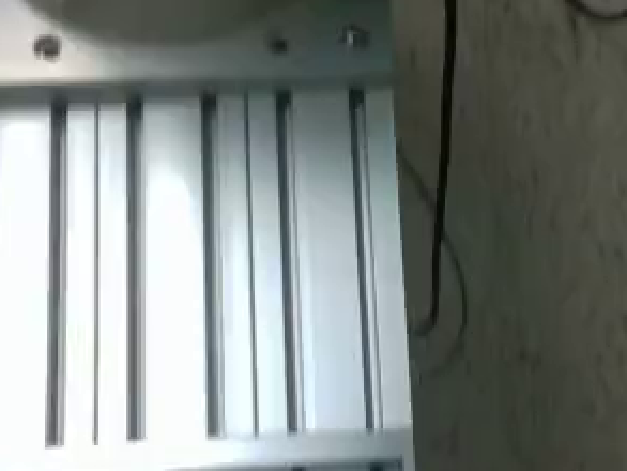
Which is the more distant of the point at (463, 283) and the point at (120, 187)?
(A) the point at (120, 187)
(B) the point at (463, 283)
B
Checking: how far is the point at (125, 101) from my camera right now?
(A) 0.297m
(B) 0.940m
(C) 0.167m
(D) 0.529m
D
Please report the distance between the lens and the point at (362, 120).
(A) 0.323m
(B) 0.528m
B
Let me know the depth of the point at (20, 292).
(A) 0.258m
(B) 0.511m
B
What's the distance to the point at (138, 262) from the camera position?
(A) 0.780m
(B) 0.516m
B
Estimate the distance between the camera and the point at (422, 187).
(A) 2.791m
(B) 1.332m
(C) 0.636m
B
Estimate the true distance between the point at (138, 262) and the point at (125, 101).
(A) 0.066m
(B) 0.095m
A
